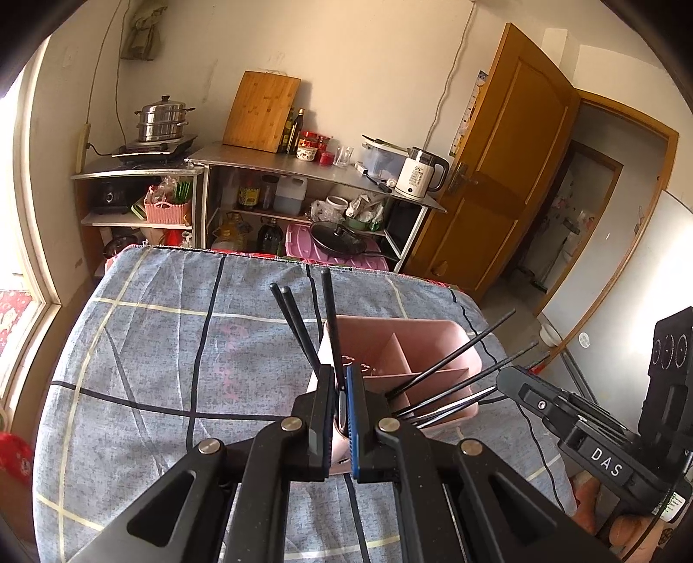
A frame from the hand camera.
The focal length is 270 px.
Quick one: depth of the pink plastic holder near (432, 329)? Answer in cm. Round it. 26 cm
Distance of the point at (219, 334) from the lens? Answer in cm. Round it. 33 cm
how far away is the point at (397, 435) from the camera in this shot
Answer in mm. 73 mm
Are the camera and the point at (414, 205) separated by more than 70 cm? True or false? true
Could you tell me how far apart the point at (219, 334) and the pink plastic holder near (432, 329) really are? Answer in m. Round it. 0.26 m
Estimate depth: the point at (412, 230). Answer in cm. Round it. 127 cm
